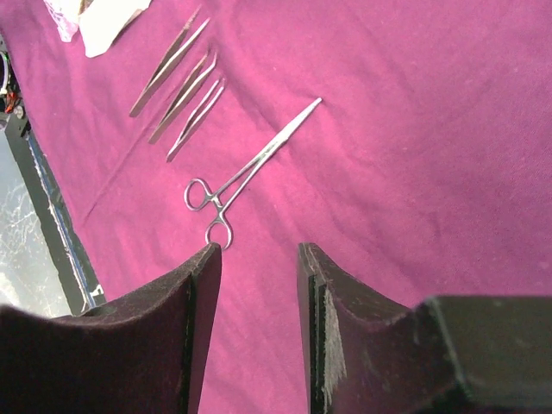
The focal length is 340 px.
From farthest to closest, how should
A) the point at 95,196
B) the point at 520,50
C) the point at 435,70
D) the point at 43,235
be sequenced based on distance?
1. the point at 43,235
2. the point at 95,196
3. the point at 435,70
4. the point at 520,50

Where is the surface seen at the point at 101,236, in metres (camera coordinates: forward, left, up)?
(0.401, 0.208, -0.031)

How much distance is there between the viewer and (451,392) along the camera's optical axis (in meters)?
0.03

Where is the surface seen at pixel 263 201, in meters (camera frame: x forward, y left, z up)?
(0.273, 0.011, 0.007)

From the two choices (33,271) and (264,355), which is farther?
(33,271)

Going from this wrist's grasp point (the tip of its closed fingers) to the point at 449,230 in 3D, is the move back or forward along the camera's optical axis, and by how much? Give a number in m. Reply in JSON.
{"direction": "forward", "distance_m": 0.052}

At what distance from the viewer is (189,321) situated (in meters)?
0.09

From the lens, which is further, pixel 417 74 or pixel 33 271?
pixel 33 271

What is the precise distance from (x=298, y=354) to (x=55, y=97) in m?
0.44

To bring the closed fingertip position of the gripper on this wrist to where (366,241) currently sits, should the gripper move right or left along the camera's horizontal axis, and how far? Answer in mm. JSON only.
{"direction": "right", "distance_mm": 69}

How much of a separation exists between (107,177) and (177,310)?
1.171 ft

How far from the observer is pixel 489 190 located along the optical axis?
0.19 metres

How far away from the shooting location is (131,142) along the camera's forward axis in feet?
1.18

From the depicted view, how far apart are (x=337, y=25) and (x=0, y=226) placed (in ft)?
2.12

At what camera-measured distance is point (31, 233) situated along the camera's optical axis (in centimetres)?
51.3

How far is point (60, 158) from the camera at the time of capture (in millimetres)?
444

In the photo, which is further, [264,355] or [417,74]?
[264,355]

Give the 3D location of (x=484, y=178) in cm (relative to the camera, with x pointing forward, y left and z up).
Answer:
(19.1, -11.8, 1.8)

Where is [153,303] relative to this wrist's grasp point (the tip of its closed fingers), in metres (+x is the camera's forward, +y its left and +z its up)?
(-0.071, 0.020, -0.005)

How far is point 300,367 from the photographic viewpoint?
0.26 metres

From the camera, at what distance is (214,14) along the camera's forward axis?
0.29 meters

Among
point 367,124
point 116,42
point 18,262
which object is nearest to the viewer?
point 367,124

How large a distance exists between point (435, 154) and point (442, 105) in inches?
1.15

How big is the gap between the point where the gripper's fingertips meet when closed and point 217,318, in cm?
18.3

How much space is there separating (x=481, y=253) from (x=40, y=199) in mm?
548

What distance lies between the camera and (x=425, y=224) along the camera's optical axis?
0.21m
